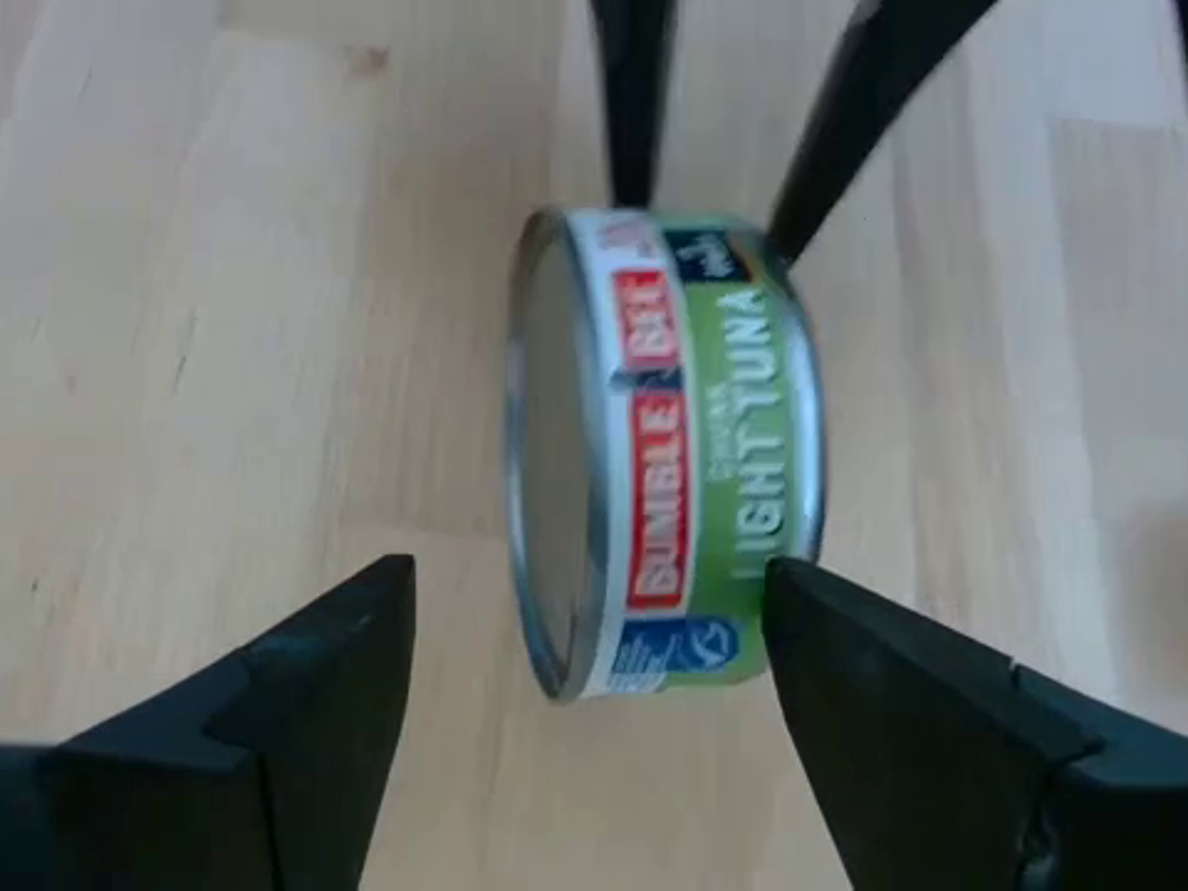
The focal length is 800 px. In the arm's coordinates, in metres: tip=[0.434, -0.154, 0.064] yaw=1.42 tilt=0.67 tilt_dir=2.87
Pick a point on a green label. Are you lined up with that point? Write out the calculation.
Green label: pixel (738, 426)
Going straight down, the gripper lands at: (568, 593)
Offset right in the picture ≈ 0.019 m
Offset up in the picture ≈ 0.019 m
Picture right, in the arm's axes = (cos(yaw), sin(yaw)) = (cos(1.42), sin(1.42)) = (0.150, 0.989)
Picture up, in the arm's axes = (-sin(yaw), cos(yaw)) = (-0.989, 0.150)
Move = offset right * picture right + offset up * picture up = 0.019 * (0.150, 0.989) + 0.019 * (-0.989, 0.150) = (-0.016, 0.022) m
Goal = tip + move = (0.434, -0.154) + (-0.016, 0.022) = (0.418, -0.132) m
Length of the move = sqrt((-0.016)^2 + 0.022^2) = 0.027 m
Lined up (within 0.02 m)? 0.027 >= 0.02, so no
